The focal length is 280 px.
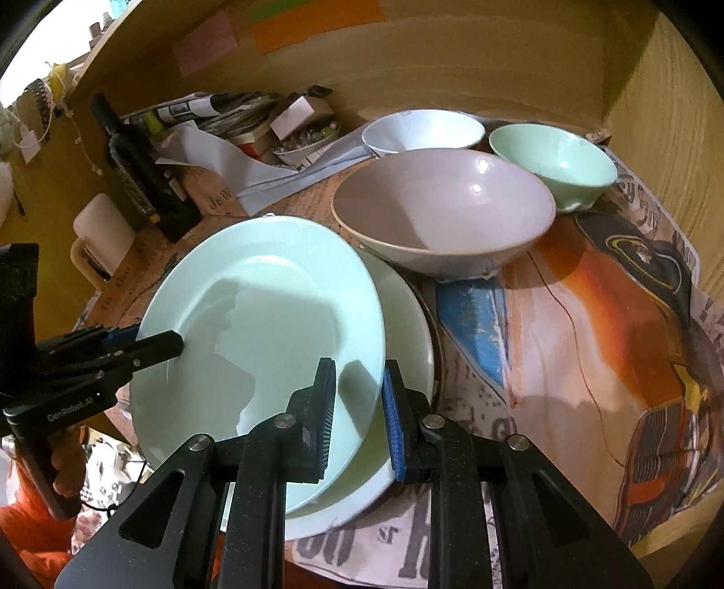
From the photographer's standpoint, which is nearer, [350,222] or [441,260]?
[441,260]

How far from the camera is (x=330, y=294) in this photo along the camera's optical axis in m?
0.150

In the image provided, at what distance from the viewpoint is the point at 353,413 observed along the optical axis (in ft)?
0.375

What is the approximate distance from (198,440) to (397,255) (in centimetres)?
12.4

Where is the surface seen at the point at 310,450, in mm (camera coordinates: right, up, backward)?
(-12, -41, -69)

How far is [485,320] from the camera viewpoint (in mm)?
162

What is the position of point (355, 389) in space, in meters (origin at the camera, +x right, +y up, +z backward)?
(0.001, -0.040, -0.120)

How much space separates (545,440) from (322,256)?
0.522ft

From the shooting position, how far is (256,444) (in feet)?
0.219

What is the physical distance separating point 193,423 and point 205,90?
552 millimetres

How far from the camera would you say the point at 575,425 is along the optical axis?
0.344 ft

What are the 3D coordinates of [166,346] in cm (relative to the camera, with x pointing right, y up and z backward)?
(-12.6, -3.1, -15.5)

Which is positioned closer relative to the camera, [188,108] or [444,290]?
[444,290]

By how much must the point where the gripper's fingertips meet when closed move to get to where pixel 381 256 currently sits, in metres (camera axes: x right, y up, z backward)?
(0.015, 0.062, -0.035)

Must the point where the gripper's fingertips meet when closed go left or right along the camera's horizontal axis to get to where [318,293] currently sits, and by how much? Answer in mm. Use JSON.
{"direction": "left", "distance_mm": 21}

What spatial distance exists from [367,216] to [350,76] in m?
0.290

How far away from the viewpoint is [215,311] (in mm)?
179

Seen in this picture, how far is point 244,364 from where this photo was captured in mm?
155

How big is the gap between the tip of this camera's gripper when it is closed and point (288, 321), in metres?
0.054

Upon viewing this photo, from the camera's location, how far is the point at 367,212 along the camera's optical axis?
0.703 feet

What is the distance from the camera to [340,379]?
0.419 feet

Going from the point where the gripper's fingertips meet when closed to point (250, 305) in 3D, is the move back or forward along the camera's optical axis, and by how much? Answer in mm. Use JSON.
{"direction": "forward", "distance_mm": 42}

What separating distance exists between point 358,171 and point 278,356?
0.161m

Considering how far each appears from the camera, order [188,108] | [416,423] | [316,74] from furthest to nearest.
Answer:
[316,74]
[188,108]
[416,423]

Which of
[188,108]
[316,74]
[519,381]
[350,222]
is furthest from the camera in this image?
[316,74]

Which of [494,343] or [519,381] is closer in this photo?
[519,381]

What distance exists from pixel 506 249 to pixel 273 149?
1.240 ft
